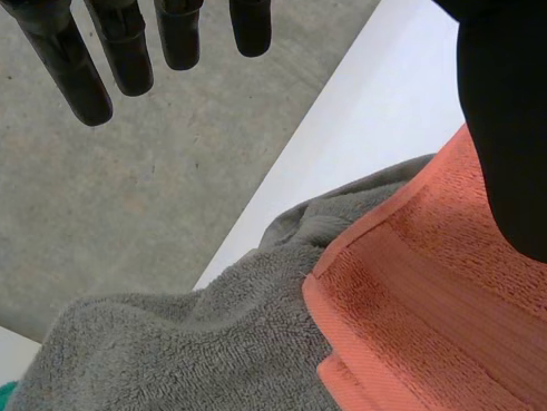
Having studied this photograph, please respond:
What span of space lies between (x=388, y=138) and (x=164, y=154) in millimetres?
368

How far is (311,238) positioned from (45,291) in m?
0.527

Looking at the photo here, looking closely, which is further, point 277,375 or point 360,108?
point 360,108

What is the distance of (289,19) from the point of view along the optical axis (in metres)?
0.661

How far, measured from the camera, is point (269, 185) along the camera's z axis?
0.652 m

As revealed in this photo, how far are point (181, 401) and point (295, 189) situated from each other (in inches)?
12.99

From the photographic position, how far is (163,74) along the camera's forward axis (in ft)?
2.067

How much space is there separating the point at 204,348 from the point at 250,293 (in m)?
0.042

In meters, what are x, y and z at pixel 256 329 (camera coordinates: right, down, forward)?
(-0.010, 0.070, 0.246)

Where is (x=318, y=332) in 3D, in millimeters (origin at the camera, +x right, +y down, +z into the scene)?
(25, 72, 247)

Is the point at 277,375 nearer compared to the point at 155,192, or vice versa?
the point at 277,375

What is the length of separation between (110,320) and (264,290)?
118mm

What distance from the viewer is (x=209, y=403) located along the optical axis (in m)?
0.245

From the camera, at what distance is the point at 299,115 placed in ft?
2.270

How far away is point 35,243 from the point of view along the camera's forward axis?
2.068 feet

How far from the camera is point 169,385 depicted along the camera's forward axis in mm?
243

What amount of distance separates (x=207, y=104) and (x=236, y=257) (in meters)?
0.236

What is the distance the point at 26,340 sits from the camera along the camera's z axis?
24.91 inches

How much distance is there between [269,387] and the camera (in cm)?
24.3

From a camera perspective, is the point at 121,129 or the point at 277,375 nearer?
the point at 277,375

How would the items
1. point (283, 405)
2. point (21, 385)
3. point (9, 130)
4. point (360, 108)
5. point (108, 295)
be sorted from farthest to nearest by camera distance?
point (9, 130)
point (360, 108)
point (108, 295)
point (21, 385)
point (283, 405)

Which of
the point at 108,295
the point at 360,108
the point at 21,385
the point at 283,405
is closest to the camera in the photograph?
the point at 283,405

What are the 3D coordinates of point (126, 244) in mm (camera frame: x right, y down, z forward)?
(-225, 60, 664)
